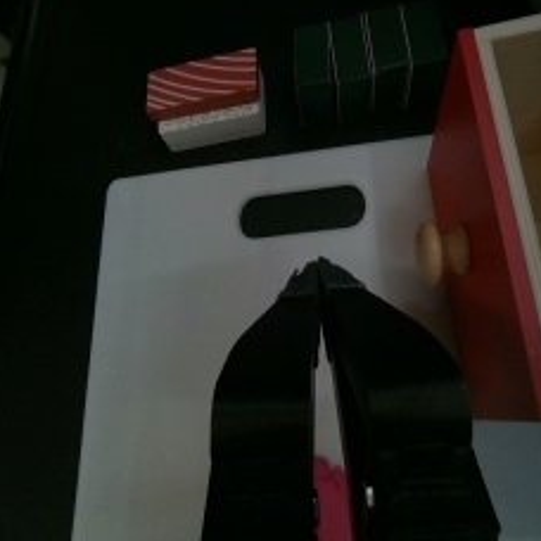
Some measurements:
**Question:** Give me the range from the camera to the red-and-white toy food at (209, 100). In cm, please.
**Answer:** Around 25.8cm.

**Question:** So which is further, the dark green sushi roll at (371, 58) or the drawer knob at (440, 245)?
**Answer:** The dark green sushi roll is further.

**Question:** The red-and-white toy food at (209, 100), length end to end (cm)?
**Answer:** Around 8.2cm long.

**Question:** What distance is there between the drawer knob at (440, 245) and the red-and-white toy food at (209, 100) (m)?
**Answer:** Estimated: 0.168m.

